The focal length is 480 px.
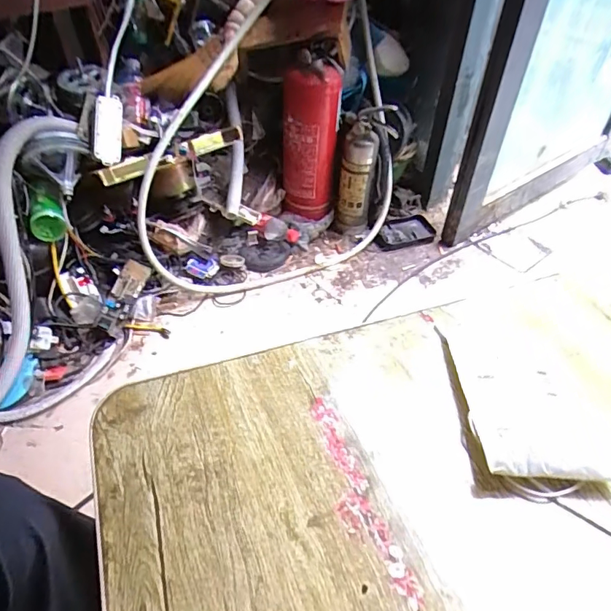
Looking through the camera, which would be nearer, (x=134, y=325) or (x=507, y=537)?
(x=507, y=537)

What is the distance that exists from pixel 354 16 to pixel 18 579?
1.353m

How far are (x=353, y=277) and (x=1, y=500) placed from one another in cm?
100.9

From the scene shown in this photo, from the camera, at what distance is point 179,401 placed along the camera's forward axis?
42.5 cm

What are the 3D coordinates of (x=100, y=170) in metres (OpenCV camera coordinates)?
(-0.430, -0.282, 1.001)

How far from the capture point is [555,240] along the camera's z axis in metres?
1.464

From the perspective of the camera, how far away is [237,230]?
1.279m

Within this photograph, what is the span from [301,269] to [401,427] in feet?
2.877

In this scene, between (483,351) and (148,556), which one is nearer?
(148,556)

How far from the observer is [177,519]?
1.144 feet

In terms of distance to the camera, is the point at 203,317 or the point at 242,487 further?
the point at 203,317

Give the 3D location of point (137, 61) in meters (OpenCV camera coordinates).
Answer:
(-0.399, -0.580, 1.134)

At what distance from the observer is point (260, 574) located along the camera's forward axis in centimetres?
32.4

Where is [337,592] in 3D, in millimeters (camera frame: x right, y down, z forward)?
(22, 191, 318)

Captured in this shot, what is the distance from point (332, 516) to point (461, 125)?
4.256ft

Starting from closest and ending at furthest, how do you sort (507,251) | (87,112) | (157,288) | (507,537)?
(507,537), (87,112), (157,288), (507,251)

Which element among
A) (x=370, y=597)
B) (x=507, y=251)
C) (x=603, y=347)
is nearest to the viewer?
(x=370, y=597)

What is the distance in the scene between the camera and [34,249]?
101.4cm

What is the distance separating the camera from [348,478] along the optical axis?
377 millimetres

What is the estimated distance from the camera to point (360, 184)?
1.284 metres

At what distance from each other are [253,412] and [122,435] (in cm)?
11.0

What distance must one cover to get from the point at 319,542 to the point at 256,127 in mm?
1134

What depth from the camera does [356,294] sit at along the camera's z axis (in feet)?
4.124
